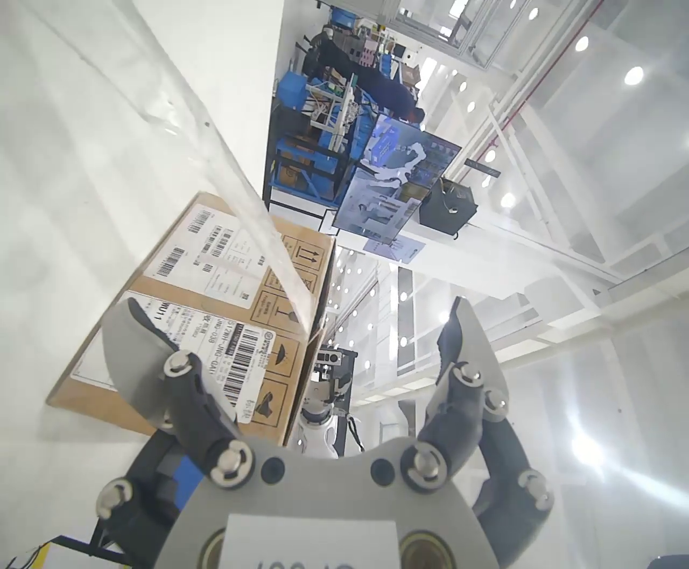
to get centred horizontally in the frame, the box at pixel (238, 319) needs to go right.
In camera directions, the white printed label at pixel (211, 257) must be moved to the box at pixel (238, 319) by 3.3 centimetres to the right, 5.6 centimetres down and 2.2 centimetres back.
